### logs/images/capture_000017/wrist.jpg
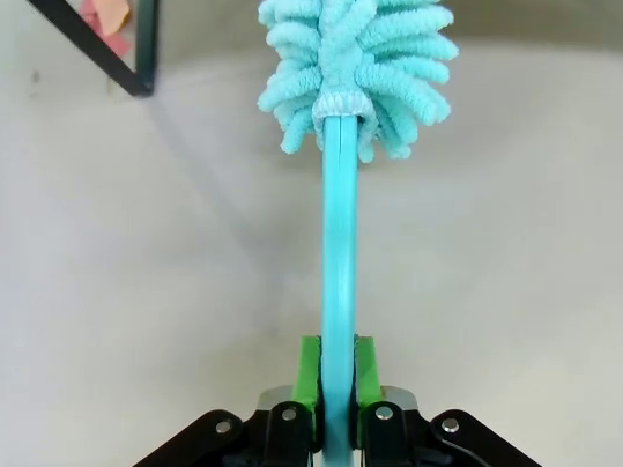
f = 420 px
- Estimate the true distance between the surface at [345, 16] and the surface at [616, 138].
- Looks like 22.7 centimetres.
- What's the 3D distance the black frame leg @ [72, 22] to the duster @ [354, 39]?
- I get 10.0 centimetres.
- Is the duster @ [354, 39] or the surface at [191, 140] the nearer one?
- That's the duster @ [354, 39].
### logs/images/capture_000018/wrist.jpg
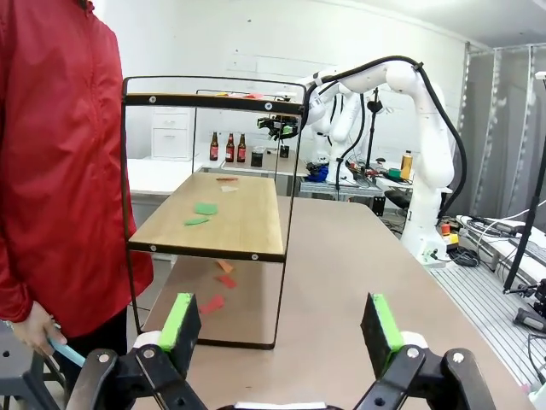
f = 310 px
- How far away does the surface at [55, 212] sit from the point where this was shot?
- The camera is 43.0 centimetres from the surface at [55, 212].
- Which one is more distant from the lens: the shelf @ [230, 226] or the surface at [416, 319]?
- The surface at [416, 319].
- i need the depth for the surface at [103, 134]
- Estimated at 52.6 centimetres.
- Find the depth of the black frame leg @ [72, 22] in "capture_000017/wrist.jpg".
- Somewhere near 12.0 centimetres.
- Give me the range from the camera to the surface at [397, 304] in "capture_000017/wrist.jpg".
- About 21.9 centimetres from the camera.
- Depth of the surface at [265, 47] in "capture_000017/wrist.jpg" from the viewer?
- Depth: 22.1 centimetres.
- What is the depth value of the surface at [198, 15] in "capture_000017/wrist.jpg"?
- Somewhere near 22.0 centimetres.
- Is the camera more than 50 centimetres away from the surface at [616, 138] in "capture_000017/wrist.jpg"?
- No.
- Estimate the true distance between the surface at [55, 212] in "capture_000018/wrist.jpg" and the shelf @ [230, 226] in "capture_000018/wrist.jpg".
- I get 30.9 centimetres.
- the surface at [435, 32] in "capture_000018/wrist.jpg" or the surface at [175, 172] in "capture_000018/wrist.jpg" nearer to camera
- the surface at [175, 172] in "capture_000018/wrist.jpg"
